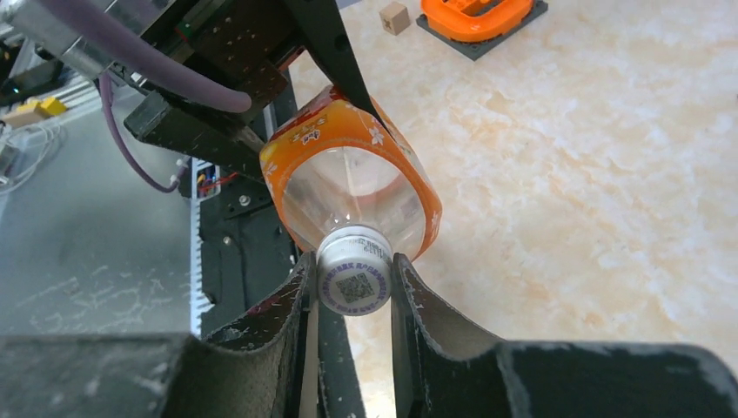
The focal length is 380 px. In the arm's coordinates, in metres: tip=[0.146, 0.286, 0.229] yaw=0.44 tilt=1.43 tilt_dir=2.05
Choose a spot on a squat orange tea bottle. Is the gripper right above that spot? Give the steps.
Squat orange tea bottle: at (357, 204)
Where the gripper would land: (359, 263)
Offset right in the picture ≈ -0.002 m
Offset up in the picture ≈ 0.030 m
Picture right, in the arm's axes = (cos(yaw), sin(yaw)) = (cos(0.44), sin(0.44)) = (0.905, 0.426)
Picture up, in the arm's axes = (-sin(yaw), cos(yaw)) = (-0.426, 0.905)
Move = offset right × picture right + offset up × picture up = -0.002 × (0.905, 0.426) + 0.030 × (-0.426, 0.905) = (-0.015, 0.026) m
Goal = tip + move = (0.146, 0.286) + (-0.015, 0.026) = (0.131, 0.312) m
Length of the move = √((-0.015)² + 0.026²) = 0.030 m
Lined up (within 0.02 m)? 0.030 ≥ 0.02, so no
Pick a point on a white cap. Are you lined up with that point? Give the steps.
White cap: at (354, 250)
Where the gripper would land: (359, 263)
Offset right in the picture ≈ 0.002 m
Offset up in the picture ≈ -0.001 m
Picture right, in the arm's axes = (cos(yaw), sin(yaw)) = (cos(0.44), sin(0.44)) = (0.905, 0.426)
Picture up, in the arm's axes = (-sin(yaw), cos(yaw)) = (-0.426, 0.905)
Move = offset right × picture right + offset up × picture up = 0.002 × (0.905, 0.426) + (-0.001) × (-0.426, 0.905) = (0.002, 0.000) m
Goal = tip + move = (0.146, 0.286) + (0.002, 0.000) = (0.148, 0.286) m
Length of the move = √(0.002² + 0.000²) = 0.002 m
Lined up (within 0.02 m)? 0.002 < 0.02, so yes
